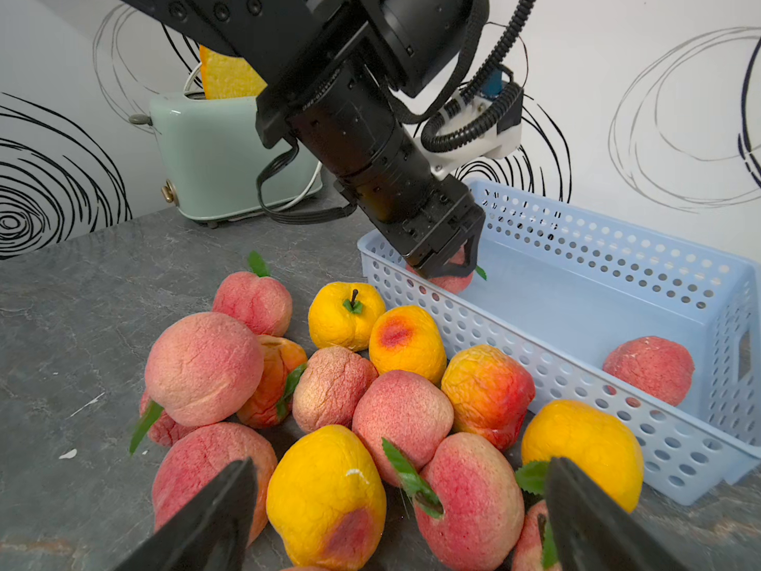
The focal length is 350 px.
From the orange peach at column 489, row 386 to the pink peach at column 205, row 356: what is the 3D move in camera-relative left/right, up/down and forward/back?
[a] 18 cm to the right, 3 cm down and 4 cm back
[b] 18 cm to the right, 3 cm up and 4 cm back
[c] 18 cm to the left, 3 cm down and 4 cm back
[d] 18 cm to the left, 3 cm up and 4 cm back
[d] 18 cm to the left, 3 cm up and 4 cm back
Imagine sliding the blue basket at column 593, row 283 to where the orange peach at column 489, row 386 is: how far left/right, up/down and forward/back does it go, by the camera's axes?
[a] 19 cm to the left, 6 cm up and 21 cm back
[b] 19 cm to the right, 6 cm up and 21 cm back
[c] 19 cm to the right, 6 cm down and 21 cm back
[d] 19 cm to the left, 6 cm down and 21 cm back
[d] 19 cm to the left, 6 cm down and 21 cm back
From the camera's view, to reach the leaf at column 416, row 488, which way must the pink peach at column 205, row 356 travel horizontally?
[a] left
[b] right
[b] right
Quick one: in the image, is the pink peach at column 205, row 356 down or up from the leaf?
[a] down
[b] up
[b] up
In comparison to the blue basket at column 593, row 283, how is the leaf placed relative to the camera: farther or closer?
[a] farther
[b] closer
[b] closer
